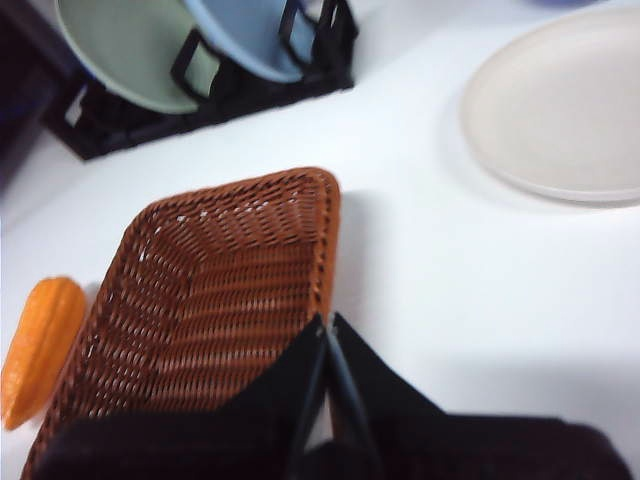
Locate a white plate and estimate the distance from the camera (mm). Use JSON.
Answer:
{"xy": [561, 105], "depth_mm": 365}

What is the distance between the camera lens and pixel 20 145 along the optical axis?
78.6 centimetres

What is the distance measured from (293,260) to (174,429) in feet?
1.026

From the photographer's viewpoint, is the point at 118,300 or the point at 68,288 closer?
the point at 118,300

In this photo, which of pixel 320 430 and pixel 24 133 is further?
pixel 24 133

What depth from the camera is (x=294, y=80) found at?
19.74 inches

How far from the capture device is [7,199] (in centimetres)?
67.8

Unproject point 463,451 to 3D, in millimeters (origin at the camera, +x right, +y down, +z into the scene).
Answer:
(16, 25, 53)

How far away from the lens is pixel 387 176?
0.403m

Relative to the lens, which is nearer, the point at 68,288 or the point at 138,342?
the point at 138,342

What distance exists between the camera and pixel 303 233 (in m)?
0.372

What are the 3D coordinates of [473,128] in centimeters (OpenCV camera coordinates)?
(11.8, -9.0, 36.8)

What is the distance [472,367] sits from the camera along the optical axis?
0.910ft

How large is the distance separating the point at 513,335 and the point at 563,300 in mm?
38

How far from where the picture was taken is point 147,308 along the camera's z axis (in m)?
0.366

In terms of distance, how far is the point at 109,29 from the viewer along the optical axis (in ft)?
1.683

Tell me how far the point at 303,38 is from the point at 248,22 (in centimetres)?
6.8

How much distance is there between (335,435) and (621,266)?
0.795 feet
